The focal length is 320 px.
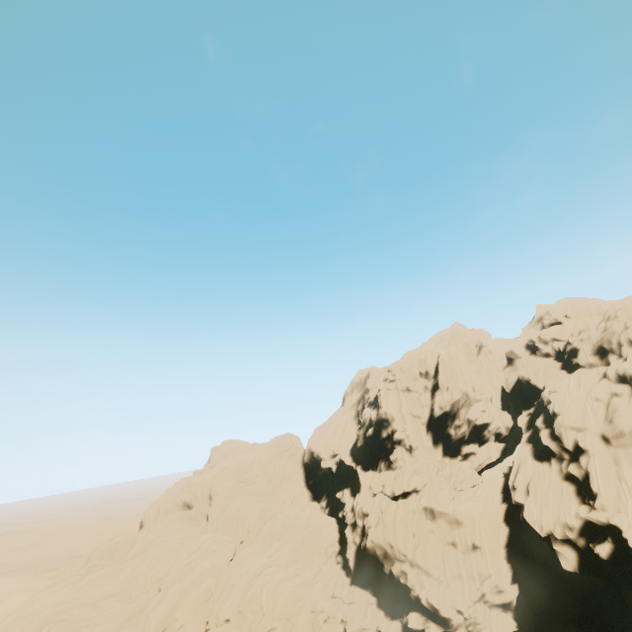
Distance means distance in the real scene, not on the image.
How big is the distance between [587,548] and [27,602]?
6939cm

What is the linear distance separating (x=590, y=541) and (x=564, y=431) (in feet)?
40.8

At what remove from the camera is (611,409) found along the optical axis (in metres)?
37.0

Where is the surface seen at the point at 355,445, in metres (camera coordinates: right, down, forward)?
(7.40, 24.03, 58.47)

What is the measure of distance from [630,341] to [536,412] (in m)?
15.7

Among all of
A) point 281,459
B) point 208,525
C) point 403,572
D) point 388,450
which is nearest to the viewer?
point 403,572

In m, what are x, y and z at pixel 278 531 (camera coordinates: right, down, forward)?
(-6.56, 38.22, 55.97)

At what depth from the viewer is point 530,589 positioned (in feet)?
118

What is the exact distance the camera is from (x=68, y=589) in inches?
1780

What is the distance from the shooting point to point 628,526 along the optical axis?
27828 mm

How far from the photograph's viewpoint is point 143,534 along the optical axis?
54156 millimetres

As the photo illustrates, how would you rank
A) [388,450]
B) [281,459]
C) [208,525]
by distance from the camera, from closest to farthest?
1. [388,450]
2. [208,525]
3. [281,459]

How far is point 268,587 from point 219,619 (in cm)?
734

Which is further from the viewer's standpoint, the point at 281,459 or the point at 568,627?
the point at 281,459

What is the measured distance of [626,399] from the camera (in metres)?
36.2

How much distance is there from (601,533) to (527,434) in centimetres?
1843

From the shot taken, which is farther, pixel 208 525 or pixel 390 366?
pixel 208 525

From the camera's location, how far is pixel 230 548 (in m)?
52.8

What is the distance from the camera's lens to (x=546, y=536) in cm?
3500

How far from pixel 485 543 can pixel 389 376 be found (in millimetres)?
24894

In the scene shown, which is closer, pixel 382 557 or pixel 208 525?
pixel 382 557

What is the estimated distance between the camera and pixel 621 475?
31.8 meters

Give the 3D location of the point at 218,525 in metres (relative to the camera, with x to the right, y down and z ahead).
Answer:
(-18.19, 39.24, 59.09)
